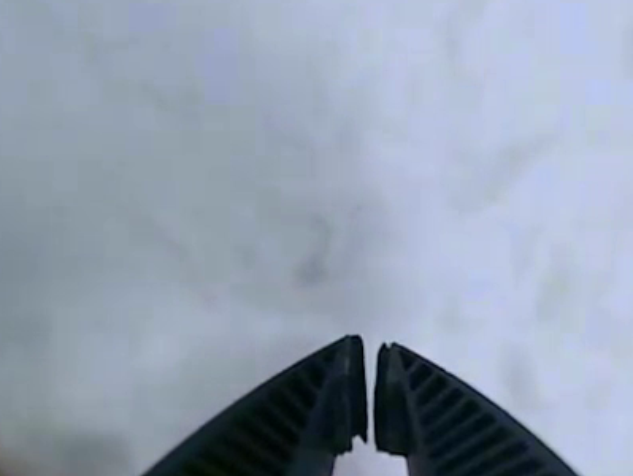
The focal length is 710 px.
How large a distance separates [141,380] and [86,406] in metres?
0.01

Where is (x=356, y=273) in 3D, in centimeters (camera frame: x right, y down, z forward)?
(0.7, 0.7, 13.0)

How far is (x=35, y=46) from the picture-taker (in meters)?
0.13

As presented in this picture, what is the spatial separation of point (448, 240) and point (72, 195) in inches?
2.66

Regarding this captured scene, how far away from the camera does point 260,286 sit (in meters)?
0.13

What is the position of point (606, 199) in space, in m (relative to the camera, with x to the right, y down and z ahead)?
(0.050, -0.007, 0.120)

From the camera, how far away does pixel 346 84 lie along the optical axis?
0.400 feet

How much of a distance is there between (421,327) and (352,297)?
1.4 centimetres

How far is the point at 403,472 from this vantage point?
5.46 inches

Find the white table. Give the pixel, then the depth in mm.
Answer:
(430, 83), 120 mm

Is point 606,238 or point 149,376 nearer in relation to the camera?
point 606,238

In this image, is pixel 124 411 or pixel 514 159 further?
pixel 124 411

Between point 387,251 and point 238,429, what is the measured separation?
0.141 feet

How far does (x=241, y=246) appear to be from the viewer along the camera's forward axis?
132 millimetres

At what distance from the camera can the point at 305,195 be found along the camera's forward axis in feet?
0.42

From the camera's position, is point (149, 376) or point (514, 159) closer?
point (514, 159)

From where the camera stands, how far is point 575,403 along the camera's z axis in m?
0.13

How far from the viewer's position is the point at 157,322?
0.453 feet
